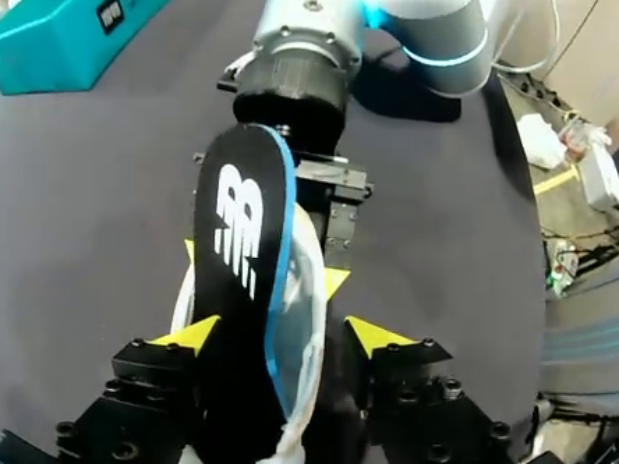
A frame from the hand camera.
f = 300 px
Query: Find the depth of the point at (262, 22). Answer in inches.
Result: 7.7in
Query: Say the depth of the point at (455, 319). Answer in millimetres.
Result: 253mm
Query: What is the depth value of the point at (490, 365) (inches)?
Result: 9.4in
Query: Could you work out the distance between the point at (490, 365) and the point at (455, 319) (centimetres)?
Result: 7.1cm
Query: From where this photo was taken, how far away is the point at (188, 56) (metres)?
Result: 0.335m
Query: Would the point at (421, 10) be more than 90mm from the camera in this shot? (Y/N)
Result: Y
